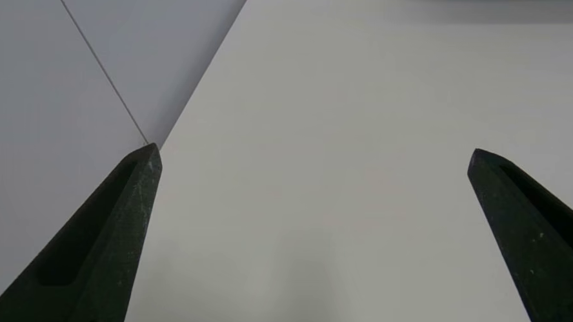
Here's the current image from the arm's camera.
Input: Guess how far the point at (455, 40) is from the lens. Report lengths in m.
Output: About 0.407m
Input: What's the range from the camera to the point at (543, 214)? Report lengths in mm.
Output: About 92mm
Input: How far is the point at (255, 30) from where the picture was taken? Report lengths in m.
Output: About 0.479m
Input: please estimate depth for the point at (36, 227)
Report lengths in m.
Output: About 0.272m
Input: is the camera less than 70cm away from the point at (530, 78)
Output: Yes
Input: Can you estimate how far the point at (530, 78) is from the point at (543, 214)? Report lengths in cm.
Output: About 31.4cm
